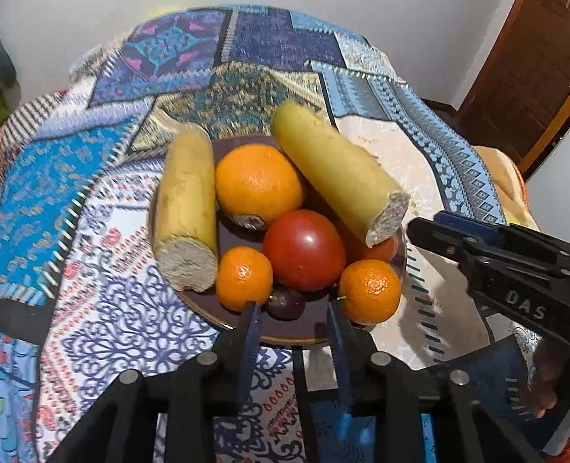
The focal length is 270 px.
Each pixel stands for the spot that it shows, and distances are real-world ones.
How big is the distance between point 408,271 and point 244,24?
1.633 ft

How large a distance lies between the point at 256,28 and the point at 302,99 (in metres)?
0.236

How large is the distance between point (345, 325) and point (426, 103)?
219.6 centimetres

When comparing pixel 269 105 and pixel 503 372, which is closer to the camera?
pixel 503 372

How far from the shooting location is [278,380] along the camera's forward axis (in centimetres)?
13.1

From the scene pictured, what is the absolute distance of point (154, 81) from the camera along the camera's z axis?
31.4 cm

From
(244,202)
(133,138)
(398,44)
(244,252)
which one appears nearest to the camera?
(244,252)

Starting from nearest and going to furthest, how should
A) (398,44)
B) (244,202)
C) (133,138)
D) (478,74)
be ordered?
(244,202) → (133,138) → (398,44) → (478,74)

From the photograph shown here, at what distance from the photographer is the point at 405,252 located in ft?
0.625

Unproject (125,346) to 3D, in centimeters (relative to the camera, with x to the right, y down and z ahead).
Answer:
(-9.5, 6.6, 12.6)

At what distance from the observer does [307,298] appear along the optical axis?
164mm

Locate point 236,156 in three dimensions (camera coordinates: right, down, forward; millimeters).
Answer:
(-32, -49, 167)

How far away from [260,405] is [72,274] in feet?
0.507

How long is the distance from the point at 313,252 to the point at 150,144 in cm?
21.5

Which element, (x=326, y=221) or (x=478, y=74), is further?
(x=478, y=74)

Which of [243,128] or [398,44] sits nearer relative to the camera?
[243,128]

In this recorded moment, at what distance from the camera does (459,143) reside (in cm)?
27.6

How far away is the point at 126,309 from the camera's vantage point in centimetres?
14.1

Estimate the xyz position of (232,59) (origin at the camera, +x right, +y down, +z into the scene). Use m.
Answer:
(-0.080, -0.255, 0.329)

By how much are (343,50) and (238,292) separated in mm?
482

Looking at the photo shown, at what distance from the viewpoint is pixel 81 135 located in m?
0.268

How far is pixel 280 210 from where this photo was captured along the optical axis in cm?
16.3

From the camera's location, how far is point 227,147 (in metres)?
0.222
